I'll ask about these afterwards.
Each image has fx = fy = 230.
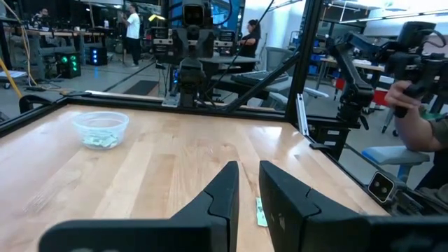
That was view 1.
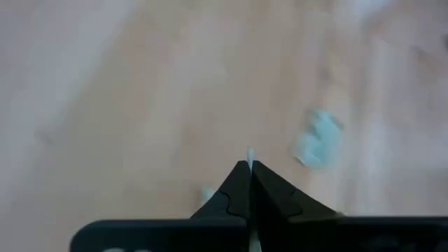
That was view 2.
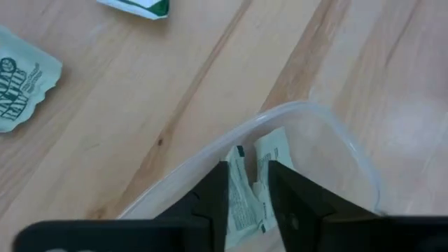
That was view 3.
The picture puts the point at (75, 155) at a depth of 132 mm.
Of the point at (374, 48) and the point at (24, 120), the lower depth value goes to the point at (24, 120).
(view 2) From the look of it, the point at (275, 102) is 217 mm from the camera.
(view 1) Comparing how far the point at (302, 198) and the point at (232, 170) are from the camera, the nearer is the point at (302, 198).
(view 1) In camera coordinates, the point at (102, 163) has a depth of 422 mm.
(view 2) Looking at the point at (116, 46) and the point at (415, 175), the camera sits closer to the point at (116, 46).
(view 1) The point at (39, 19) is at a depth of 3483 mm.
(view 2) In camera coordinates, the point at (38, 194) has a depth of 138 mm.
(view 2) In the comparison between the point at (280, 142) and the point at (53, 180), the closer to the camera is the point at (53, 180).
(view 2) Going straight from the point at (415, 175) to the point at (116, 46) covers 336 mm.
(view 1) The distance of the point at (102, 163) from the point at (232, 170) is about 407 mm.
